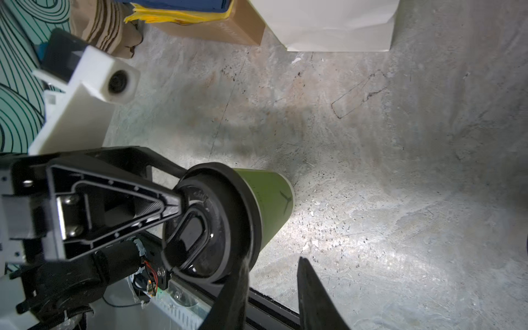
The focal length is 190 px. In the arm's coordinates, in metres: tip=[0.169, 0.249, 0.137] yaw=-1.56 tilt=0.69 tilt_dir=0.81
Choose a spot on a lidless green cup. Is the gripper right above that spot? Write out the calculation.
Lidless green cup: pixel (274, 195)
Where the gripper would land: (328, 210)
Offset right in the picture ≈ -0.035 m
Offset up in the picture ≈ 0.022 m
Picture right, in the arm's axes = (cos(yaw), sin(yaw)) = (cos(-1.56), sin(-1.56)) = (0.011, -1.000)
Picture up, in the arm's axes = (-sin(yaw), cos(yaw)) = (1.000, 0.011)
Move = offset right × picture right + offset up × picture up = -0.035 × (0.011, -1.000) + 0.022 × (1.000, 0.011) = (0.022, 0.035) m
Goal = tip + move = (0.169, 0.249) + (0.022, 0.035) = (0.191, 0.284) m
Length of the move = √(0.022² + 0.035²) = 0.041 m
Lined up (within 0.02 m)? 0.041 ≥ 0.02, so no
